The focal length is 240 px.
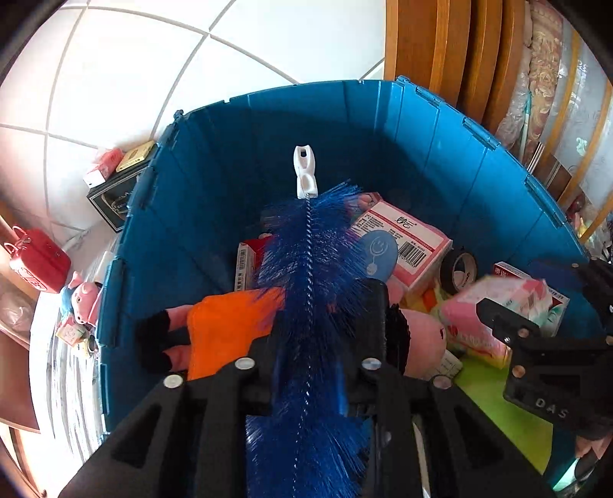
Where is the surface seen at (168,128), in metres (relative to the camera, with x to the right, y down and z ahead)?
(-0.180, -0.172, 0.236)

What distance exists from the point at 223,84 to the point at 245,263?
0.477 meters

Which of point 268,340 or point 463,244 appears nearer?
point 268,340

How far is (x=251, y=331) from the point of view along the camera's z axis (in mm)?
134

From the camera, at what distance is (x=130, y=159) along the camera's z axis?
45.2 cm

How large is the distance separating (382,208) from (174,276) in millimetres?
252

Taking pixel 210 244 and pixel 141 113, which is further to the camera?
pixel 141 113

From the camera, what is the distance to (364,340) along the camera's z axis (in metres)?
0.103

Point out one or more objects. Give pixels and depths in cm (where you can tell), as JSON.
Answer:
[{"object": "blue plastic bin", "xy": [421, 145], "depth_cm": 31.3}, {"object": "blue bottle brush", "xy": [310, 276]}, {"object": "tape roll", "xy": [458, 270], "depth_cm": 24.7}, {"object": "red purse", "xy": [38, 260]}]

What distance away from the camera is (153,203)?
0.177 meters

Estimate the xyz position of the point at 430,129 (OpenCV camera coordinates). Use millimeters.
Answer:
(188, -195, 277)

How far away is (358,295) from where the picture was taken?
0.398 feet

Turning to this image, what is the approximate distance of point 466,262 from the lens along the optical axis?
235 millimetres

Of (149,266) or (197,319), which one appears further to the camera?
(149,266)

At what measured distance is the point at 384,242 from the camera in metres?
0.191

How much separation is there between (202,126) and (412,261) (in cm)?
37.1

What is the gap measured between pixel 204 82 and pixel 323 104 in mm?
351

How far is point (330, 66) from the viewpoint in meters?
0.466
